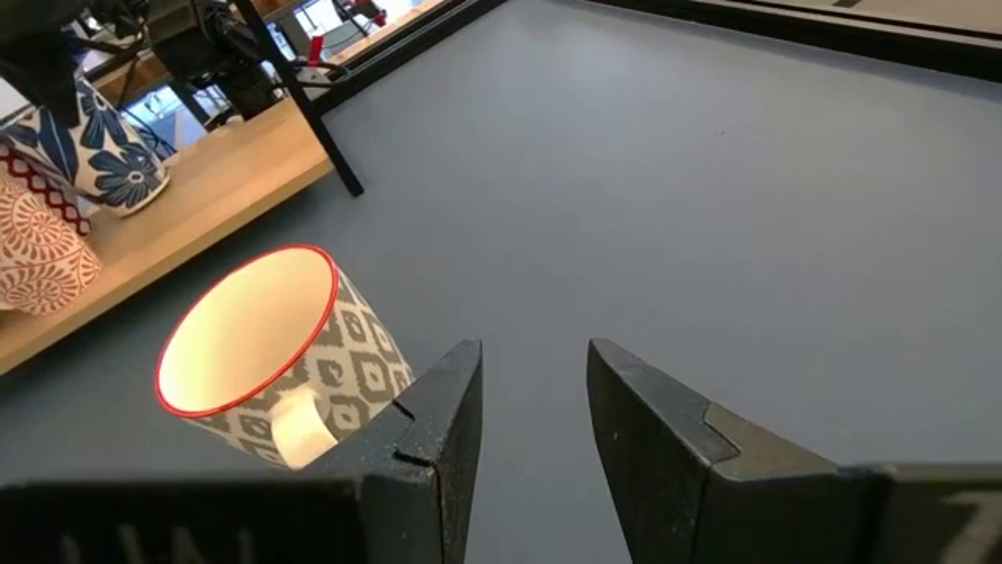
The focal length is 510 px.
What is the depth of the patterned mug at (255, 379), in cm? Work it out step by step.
True span ≈ 7.4 cm
Endpoints: (196, 424), (362, 299)
Apparent span = √((362 - 196)² + (424 - 299)²) = 208 px
Distance = focal length · true span / apparent span = 510 · 7.4 / 208 = 18.1 cm
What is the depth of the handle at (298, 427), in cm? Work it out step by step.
True span ≈ 2.1 cm
Endpoints: (274, 442), (329, 409)
Apparent span = √((329 - 274)² + (442 - 409)²) = 64 px
Distance = focal length · true span / apparent span = 510 · 2.1 / 64 = 16.7 cm
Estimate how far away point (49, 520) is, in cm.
3.3
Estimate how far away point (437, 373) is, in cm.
8.6
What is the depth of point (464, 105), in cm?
48.8
